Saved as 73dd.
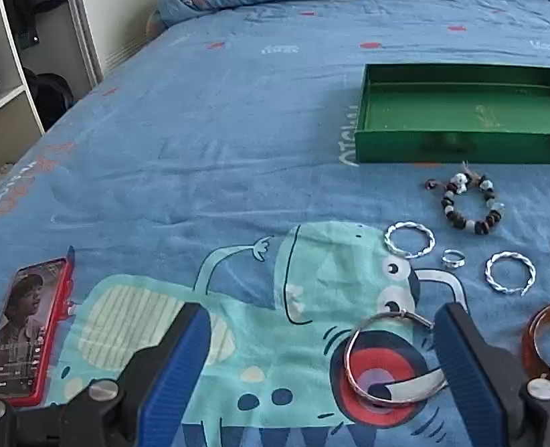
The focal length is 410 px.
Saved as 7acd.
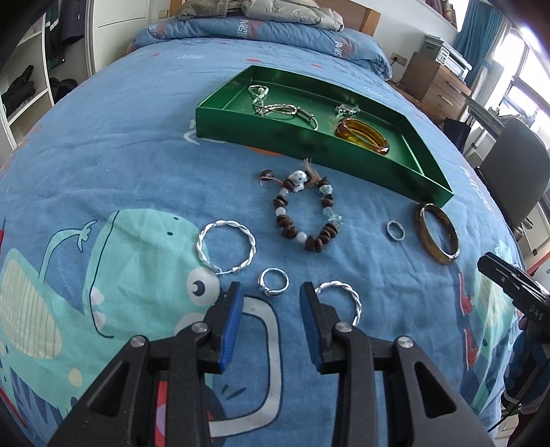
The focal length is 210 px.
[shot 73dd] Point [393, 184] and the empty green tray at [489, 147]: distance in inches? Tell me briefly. Somewhere around 4.1 in.
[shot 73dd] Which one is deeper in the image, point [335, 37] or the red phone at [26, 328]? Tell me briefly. Point [335, 37] is further.
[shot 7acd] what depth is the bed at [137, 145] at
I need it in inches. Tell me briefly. Roughly 6.8 in from the viewpoint.
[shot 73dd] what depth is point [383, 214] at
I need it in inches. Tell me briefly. Looks like 13.3 in.
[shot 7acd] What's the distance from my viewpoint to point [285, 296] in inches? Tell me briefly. Its depth is about 5.1 in.
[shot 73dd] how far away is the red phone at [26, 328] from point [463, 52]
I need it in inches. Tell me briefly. About 30.2 in.
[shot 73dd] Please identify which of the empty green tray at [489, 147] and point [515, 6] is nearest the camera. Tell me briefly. The nearer one is the empty green tray at [489, 147].
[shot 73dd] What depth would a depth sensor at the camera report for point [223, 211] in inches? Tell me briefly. It's roughly 15.1 in from the lens.
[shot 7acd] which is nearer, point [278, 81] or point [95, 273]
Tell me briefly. Looks like point [95, 273].
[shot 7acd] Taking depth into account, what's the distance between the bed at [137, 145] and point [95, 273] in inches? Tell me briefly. Best guess: 5.3 in.
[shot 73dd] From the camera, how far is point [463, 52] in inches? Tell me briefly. It's about 25.2 in away.
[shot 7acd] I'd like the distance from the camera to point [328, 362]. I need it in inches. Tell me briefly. That's 2.5 in.
